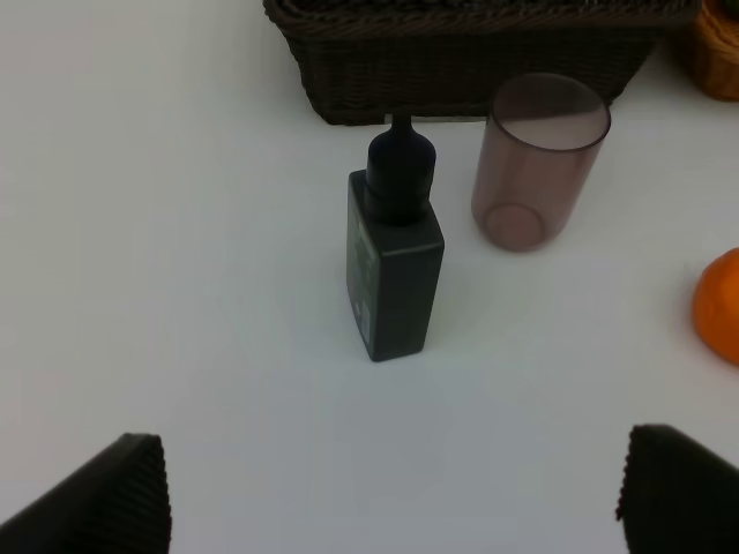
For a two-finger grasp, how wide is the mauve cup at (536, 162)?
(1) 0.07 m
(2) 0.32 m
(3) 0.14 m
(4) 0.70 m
1

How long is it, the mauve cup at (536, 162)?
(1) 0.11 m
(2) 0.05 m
1

